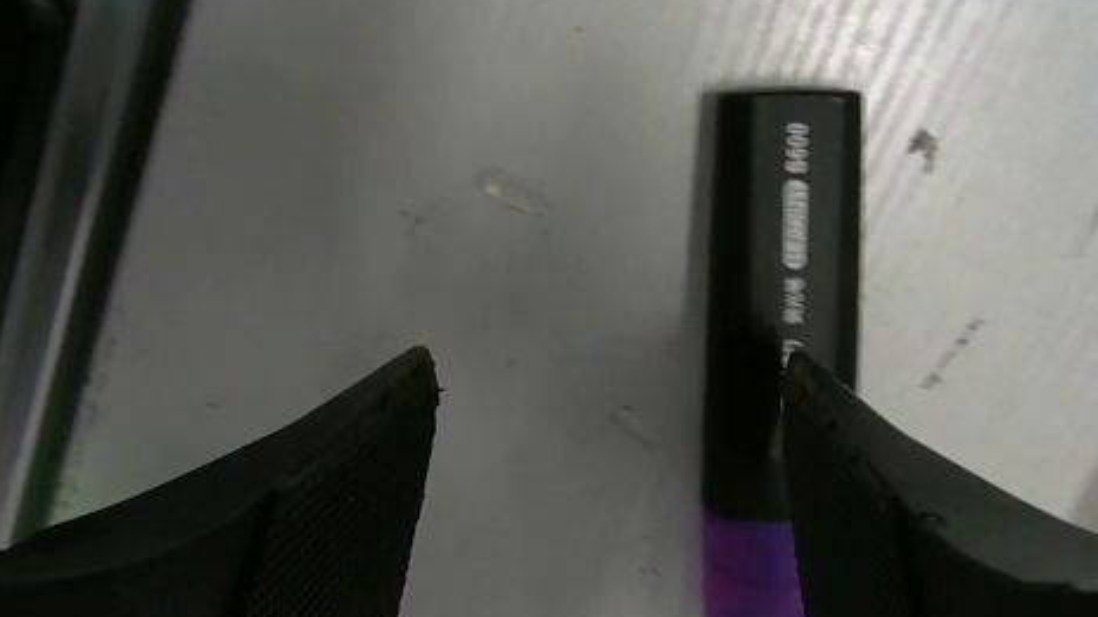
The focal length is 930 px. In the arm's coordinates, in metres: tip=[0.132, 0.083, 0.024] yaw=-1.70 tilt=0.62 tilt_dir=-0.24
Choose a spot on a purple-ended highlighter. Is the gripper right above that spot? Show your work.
Purple-ended highlighter: pixel (781, 290)
Going straight down, the gripper lands at: (600, 333)
Gap right in the image: about 0.030 m
Gap up in the image: about 0.012 m
Image right, in the arm's axes = (cos(yaw), sin(yaw)) = (cos(-1.70), sin(-1.70)) = (-0.129, -0.992)
Image up, in the arm's axes = (-sin(yaw), cos(yaw)) = (0.992, -0.129)
Move = gap right * image right + gap up * image up = 0.030 * (-0.129, -0.992) + 0.012 * (0.992, -0.129) = (0.008, -0.031) m
New position = tip + move = (0.132, 0.083) + (0.008, -0.031) = (0.140, 0.052) m
Length of the move = sqrt(0.008^2 + (-0.031)^2) = 0.032 m
Lined up (within 0.02 m)? 0.032 >= 0.02, so no
